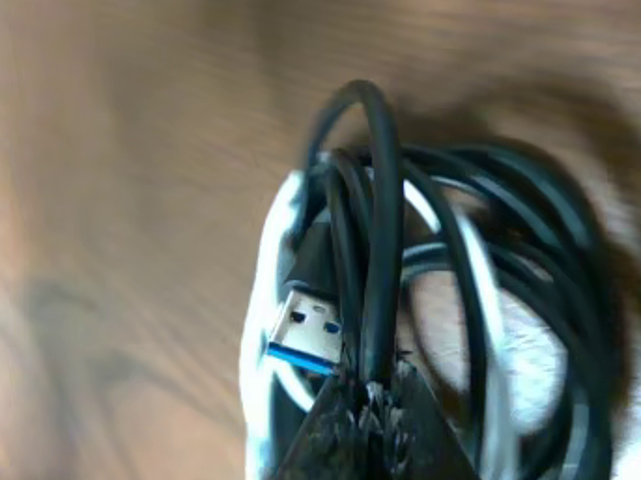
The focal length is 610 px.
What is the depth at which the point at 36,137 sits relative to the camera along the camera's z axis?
1.186 feet

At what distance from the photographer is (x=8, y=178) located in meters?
0.394

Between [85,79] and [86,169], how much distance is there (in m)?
0.046

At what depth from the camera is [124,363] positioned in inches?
11.78

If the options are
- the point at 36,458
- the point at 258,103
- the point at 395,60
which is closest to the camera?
the point at 395,60

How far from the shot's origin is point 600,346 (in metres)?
0.130

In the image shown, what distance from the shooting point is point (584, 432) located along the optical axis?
5.09 inches

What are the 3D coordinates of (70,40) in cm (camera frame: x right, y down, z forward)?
(-13.3, -10.7, 32.5)

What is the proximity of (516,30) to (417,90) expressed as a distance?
0.109 ft

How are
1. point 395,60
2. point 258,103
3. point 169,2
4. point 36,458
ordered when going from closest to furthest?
point 395,60 → point 258,103 → point 169,2 → point 36,458

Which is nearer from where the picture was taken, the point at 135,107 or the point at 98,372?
the point at 135,107

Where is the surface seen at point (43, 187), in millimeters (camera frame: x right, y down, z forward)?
(-157, -30, 356)

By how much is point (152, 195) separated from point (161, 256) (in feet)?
0.091

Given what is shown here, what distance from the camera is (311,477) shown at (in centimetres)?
6.4

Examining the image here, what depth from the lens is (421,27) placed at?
16.9cm

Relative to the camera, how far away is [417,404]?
79mm

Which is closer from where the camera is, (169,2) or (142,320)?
(169,2)

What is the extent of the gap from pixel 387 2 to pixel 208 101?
3.67 inches

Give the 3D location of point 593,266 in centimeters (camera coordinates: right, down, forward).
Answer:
(6.2, 0.6, 13.4)

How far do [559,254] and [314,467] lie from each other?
0.306ft

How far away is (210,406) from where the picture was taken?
0.824 feet

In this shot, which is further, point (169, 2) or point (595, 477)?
point (169, 2)

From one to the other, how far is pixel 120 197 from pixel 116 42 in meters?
0.074
